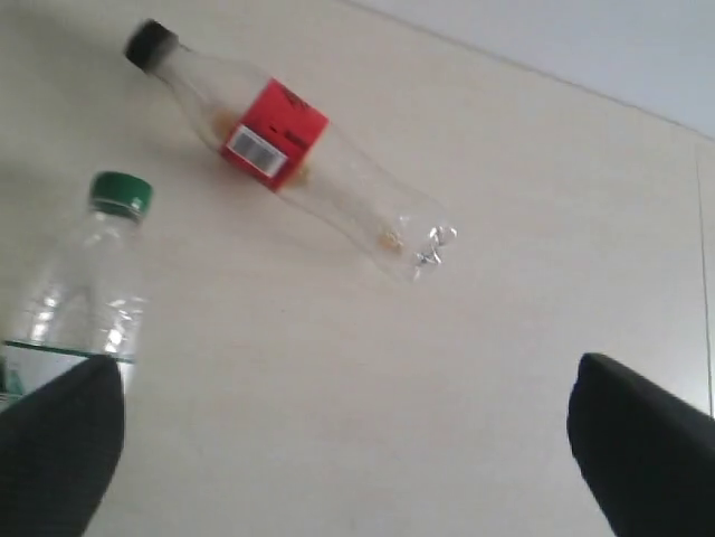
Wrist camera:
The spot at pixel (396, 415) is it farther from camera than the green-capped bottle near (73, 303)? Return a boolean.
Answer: True
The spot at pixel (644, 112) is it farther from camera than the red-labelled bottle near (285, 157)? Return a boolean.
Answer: True
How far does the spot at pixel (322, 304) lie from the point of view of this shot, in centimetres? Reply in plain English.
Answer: The spot at pixel (322, 304) is at a depth of 38.7 centimetres.
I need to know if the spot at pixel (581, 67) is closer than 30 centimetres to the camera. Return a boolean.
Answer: False
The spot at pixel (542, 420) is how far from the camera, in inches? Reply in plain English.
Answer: The depth of the spot at pixel (542, 420) is 17.4 inches.
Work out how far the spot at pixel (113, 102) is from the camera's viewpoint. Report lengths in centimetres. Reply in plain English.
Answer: The spot at pixel (113, 102) sits 36.2 centimetres from the camera.
